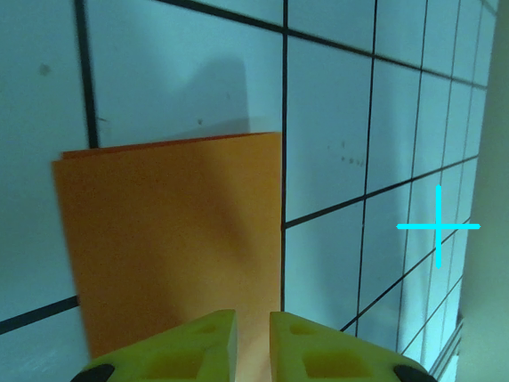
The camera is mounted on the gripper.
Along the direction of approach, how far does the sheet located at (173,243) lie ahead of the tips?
1.7 inches
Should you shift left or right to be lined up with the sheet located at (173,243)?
left
